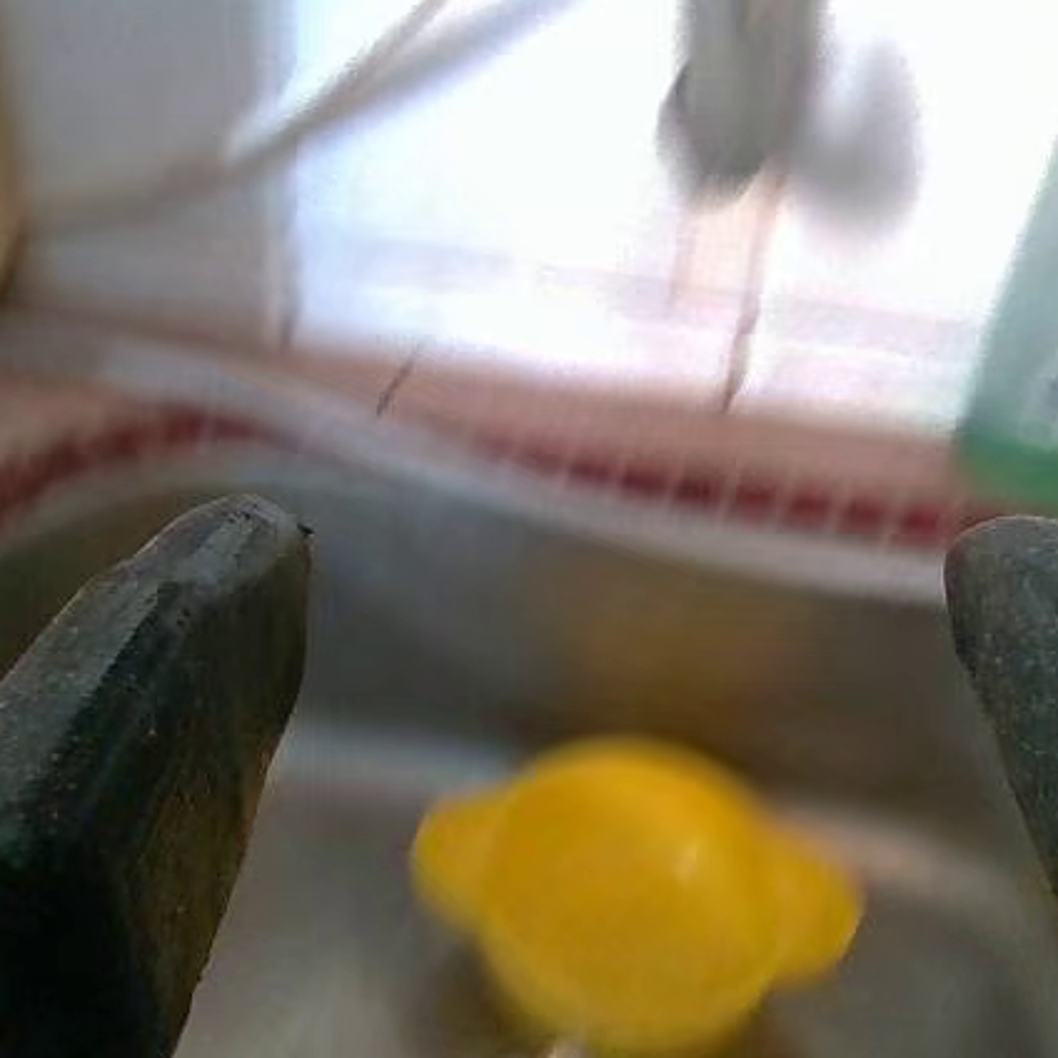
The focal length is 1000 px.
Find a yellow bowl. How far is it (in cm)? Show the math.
Position in the image: (627, 892)
Opposite edges: (536, 764), (745, 1022)
Apparent span = √((745 - 536)² + (1022 - 764)²) = 332 px
Physical span ≈ 11.0 cm
Distance = focal length · physical span / apparent span = 1000 · 11.0 / 332 = 33.1 cm
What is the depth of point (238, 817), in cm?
8.2
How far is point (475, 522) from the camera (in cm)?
35.3
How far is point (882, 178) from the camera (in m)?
0.37
